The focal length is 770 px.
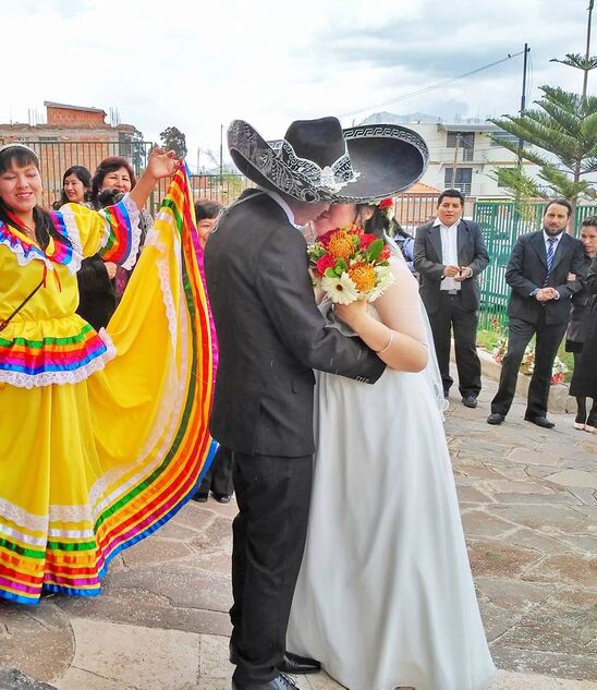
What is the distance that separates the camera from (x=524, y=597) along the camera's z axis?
3.58 metres

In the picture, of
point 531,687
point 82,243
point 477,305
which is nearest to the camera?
point 531,687

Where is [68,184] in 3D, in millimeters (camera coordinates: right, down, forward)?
(-1591, -1106, 5301)

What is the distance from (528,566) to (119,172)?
3.36m

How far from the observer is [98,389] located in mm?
3371

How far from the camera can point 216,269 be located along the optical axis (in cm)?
226

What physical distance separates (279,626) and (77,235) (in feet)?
6.20

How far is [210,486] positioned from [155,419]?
51.5 inches

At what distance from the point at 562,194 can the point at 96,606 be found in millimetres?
16508

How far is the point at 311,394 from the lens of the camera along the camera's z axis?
2354mm

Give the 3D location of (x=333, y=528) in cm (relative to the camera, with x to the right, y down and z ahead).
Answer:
(12, 62, 259)

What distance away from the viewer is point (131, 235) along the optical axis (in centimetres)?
357

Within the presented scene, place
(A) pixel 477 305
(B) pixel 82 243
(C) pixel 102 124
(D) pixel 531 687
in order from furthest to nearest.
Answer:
1. (C) pixel 102 124
2. (A) pixel 477 305
3. (B) pixel 82 243
4. (D) pixel 531 687

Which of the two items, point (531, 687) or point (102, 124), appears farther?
point (102, 124)

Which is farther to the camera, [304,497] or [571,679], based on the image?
[571,679]

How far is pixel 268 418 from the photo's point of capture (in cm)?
225

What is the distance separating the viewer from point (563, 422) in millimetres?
7281

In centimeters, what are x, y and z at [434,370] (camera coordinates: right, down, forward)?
(58, 11, 326)

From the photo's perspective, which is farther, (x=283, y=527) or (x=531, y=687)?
(x=531, y=687)

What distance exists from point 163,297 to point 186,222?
1.19 feet

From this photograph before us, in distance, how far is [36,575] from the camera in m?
3.11

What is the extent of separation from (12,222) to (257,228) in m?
1.45

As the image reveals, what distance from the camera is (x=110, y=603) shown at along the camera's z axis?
3.26m
